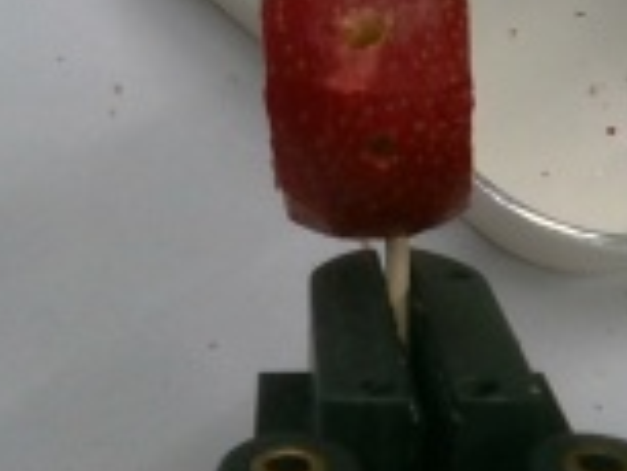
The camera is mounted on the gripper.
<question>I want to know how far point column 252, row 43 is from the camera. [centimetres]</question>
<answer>18.6 cm</answer>
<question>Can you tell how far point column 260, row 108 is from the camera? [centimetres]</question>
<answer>17.5 cm</answer>
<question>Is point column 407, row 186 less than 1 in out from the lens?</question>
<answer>No</answer>
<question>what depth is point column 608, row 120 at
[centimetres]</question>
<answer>17.8 cm</answer>
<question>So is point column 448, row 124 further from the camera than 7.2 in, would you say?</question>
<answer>No</answer>
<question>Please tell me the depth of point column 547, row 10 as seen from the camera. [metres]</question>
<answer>0.196 m</answer>
